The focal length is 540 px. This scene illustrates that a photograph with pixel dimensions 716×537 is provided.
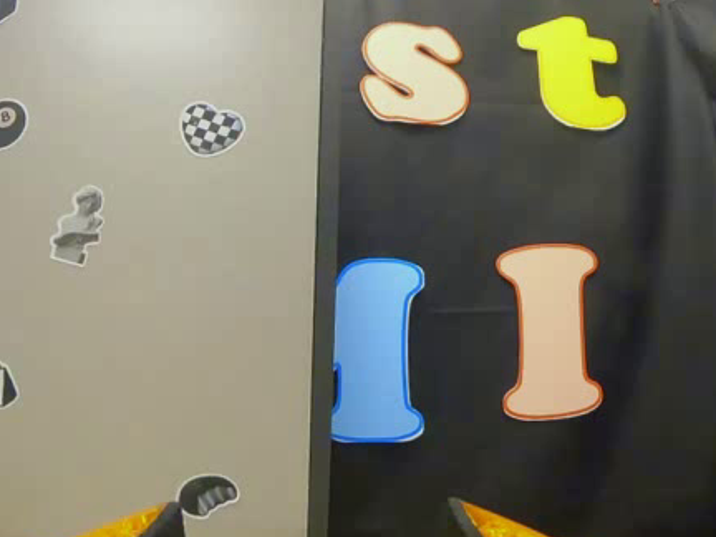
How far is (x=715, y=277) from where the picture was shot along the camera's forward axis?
798 mm

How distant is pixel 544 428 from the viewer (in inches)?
31.51

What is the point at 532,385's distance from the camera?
81.2 centimetres

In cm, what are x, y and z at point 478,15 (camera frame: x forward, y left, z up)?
(91.1, -23.1, 55.0)

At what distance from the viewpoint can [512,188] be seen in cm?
86.0

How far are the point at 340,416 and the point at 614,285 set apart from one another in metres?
0.504

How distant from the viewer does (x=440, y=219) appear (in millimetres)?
855

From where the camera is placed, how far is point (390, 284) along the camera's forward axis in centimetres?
83.0

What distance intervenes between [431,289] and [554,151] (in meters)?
0.346

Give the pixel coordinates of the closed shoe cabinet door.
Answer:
(115,310)

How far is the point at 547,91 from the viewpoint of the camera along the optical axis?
88.3 cm

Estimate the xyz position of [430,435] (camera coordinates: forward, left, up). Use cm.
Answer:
(80.6, -11.5, -29.6)

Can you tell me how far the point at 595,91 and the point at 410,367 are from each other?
2.139 ft

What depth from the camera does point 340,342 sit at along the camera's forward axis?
2.671 feet

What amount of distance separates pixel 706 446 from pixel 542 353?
37.7 cm
